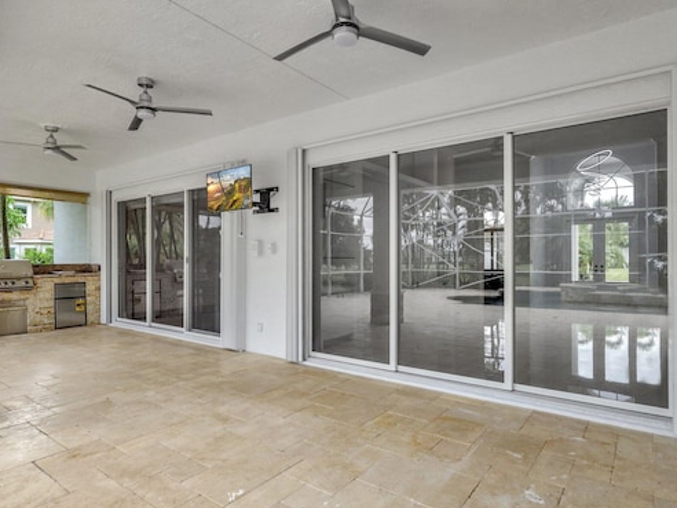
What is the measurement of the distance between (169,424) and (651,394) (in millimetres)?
3638

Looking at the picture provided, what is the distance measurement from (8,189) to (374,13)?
7.17 metres

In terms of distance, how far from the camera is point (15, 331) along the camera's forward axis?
23.1 ft

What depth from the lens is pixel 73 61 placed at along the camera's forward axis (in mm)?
3848

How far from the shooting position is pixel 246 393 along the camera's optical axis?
3.95m

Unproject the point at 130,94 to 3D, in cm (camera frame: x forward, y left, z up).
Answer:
(455, 214, 164)

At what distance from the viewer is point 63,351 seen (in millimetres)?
5768

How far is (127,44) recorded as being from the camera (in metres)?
3.53

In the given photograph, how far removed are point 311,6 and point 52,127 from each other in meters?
4.36

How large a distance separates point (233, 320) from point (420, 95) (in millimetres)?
3581

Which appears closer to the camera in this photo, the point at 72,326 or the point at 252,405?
the point at 252,405

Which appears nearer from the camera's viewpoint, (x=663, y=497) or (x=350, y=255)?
(x=663, y=497)

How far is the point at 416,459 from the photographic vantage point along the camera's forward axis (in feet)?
8.54

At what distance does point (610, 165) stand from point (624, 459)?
211 centimetres

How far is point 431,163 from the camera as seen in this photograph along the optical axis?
421 cm

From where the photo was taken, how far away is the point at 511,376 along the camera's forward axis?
3.62 m

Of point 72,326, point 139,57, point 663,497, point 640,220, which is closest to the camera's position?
point 663,497

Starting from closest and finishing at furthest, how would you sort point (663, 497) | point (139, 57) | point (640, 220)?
point (663, 497) < point (640, 220) < point (139, 57)

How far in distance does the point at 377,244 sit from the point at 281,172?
64.5 inches

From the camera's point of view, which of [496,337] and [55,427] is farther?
[496,337]

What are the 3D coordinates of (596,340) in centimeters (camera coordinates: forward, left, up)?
(338, -212, -71)

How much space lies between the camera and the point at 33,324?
7251mm

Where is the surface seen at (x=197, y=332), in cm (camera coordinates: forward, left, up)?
(656, 214, -121)
